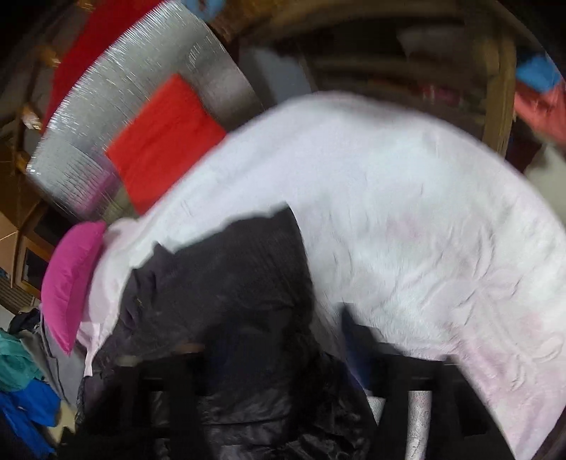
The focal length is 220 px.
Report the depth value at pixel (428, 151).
21.3 centimetres

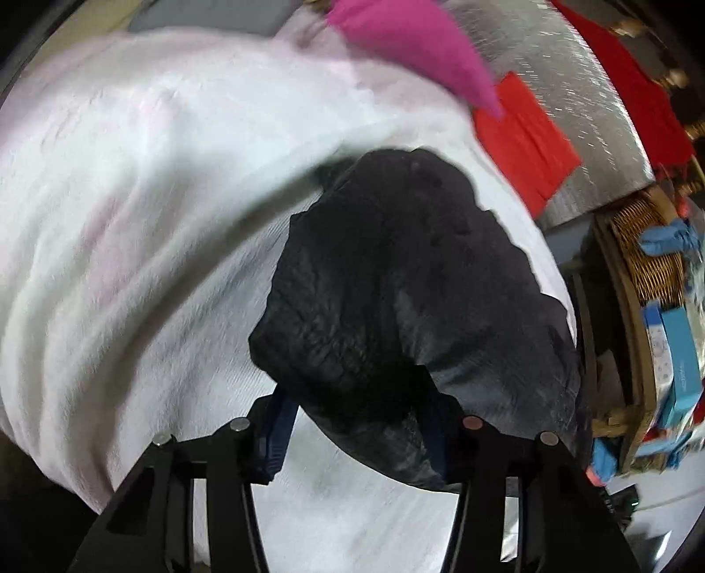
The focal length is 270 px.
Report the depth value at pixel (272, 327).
10.2 centimetres

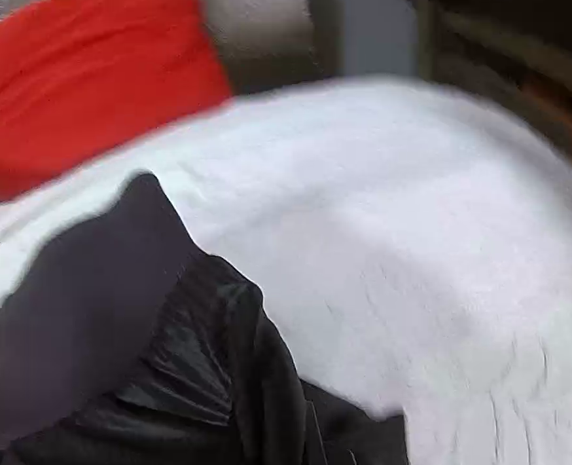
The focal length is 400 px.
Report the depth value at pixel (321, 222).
28.1 centimetres

